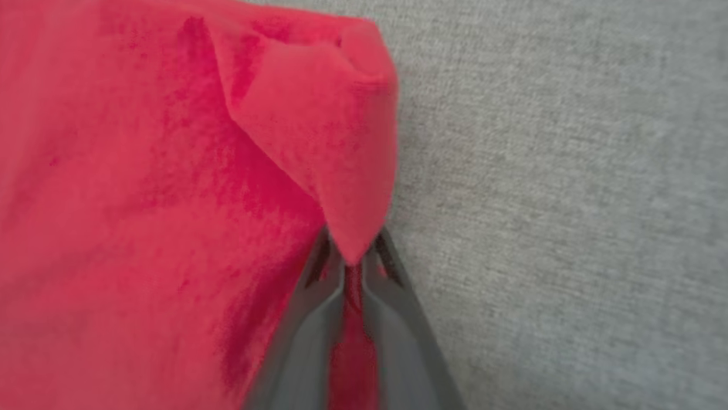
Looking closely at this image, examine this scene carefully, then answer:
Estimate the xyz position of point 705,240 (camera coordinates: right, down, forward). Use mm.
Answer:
(75, 8, 86)

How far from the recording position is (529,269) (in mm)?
93

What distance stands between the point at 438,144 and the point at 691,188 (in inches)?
2.24

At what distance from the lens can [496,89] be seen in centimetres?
10.1

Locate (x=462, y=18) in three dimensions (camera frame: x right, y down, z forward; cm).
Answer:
(2.7, -5.1, 10.6)

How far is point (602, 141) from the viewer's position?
0.094 meters

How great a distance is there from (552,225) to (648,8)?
0.199ft

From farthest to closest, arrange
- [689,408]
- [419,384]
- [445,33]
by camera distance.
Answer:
[445,33] → [689,408] → [419,384]

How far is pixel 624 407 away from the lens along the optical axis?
0.085m

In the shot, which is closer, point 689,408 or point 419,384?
point 419,384

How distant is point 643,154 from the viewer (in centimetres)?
9.1

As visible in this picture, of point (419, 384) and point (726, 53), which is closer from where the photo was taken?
point (419, 384)

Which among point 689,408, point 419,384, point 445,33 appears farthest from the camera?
point 445,33

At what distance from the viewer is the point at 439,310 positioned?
96mm

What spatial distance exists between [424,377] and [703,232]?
0.240ft

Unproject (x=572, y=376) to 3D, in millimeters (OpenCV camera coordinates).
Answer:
(47, 39, 88)

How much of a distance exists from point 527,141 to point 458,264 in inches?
1.38

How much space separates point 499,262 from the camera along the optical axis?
0.094 meters

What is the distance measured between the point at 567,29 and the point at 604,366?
82 millimetres

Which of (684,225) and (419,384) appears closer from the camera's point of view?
(419,384)

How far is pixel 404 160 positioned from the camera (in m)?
0.102

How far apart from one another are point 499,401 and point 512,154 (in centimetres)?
5.9

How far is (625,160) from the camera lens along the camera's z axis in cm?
9.2
